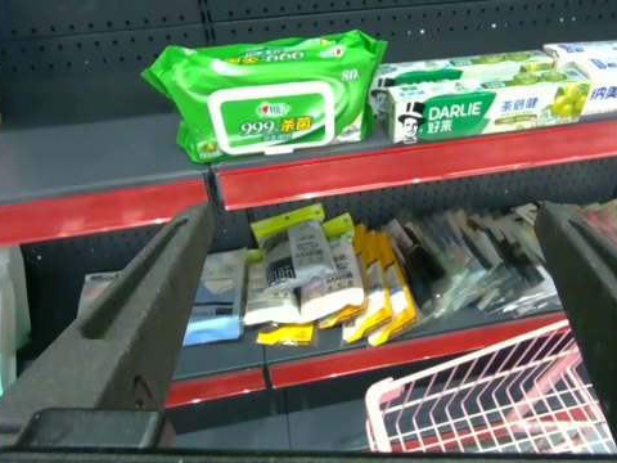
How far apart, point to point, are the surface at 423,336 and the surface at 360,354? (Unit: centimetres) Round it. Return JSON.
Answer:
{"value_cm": 11}
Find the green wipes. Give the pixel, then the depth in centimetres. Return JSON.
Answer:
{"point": [266, 97], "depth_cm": 38}
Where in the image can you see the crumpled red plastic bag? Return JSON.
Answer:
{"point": null}
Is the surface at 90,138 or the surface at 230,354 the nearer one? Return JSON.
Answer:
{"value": "surface at 90,138"}
